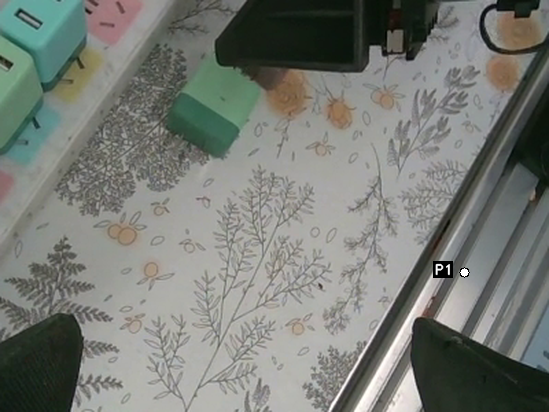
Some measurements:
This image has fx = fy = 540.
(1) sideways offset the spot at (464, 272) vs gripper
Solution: Roughly 0.153 metres to the right for the spot at (464, 272).
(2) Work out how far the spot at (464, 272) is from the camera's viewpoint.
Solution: 0.371 metres from the camera.
